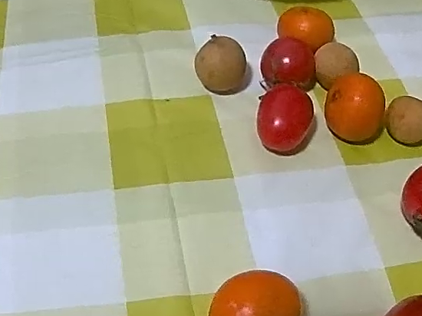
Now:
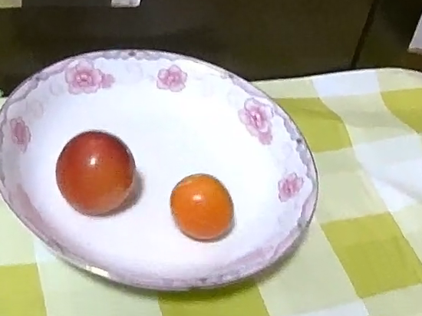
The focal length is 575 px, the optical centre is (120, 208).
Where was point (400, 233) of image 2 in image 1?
out of view
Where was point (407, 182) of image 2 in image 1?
out of view
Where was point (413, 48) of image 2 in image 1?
out of view
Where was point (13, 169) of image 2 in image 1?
out of view
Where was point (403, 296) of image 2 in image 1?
out of view
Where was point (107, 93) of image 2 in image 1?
out of view
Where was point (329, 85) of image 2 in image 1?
out of view
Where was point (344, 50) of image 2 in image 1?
out of view
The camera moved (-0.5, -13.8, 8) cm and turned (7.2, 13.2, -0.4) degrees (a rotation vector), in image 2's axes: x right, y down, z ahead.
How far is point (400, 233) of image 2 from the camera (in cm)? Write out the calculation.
In image 1: out of view, so can't triangulate
Depth: about 33.9 cm
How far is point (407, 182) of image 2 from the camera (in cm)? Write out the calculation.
In image 1: out of view, so can't triangulate
Depth: about 36.7 cm
